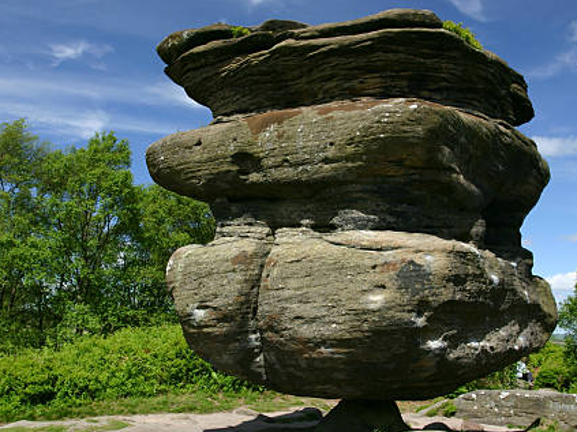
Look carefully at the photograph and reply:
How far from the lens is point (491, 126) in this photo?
1236cm

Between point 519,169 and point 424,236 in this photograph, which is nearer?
point 424,236

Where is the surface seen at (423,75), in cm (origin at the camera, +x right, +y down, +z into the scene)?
(294, -306, 1195)

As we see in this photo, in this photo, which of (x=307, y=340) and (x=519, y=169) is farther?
(x=519, y=169)

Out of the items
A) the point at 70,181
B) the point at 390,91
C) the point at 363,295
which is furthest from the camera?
the point at 70,181

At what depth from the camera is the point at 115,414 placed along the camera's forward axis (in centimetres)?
1681

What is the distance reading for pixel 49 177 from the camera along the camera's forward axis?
116 feet

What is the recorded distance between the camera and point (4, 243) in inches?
1111

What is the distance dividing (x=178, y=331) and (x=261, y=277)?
11042 millimetres

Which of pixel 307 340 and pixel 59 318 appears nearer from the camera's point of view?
pixel 307 340

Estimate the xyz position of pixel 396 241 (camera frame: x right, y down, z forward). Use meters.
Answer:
(2.04, 0.49, 10.51)

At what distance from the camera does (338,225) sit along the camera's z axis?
11410 millimetres

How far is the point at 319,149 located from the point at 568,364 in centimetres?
2224

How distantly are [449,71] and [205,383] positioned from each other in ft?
45.6

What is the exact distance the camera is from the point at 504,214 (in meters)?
14.8

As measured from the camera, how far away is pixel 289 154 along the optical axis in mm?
11406

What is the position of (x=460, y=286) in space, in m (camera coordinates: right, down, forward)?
(3.18, 1.31, 10.30)

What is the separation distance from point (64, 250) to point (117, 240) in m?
3.67

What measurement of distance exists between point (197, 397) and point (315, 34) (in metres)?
13.1

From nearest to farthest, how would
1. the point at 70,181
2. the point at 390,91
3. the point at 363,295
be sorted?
the point at 363,295
the point at 390,91
the point at 70,181

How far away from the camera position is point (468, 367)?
11.0 metres

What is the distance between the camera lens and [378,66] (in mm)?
11758

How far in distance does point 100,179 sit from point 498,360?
25.4m
